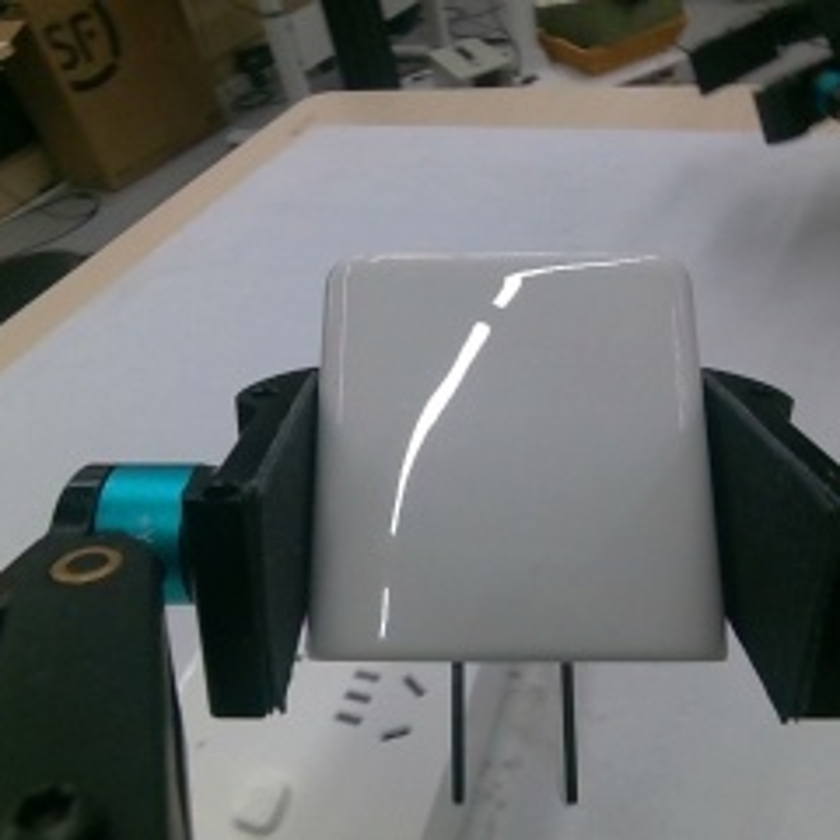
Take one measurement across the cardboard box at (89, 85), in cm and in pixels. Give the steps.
Real size ~ 58.5 cm
Edge pixels: (29, 111), (194, 42)
Size in pixels = sqrt((194 - 29)**2 + (111 - 42)**2) = 179 px
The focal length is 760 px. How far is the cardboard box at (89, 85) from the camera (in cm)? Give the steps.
Depth = focal length * real size / size in pixels = 760 * 58.5 / 179 = 248.4 cm
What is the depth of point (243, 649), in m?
0.072
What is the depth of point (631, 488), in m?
0.082
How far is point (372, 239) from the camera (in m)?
0.463
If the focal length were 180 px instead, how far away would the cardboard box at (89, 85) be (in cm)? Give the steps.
Depth = focal length * real size / size in pixels = 180 * 58.5 / 179 = 58.8 cm
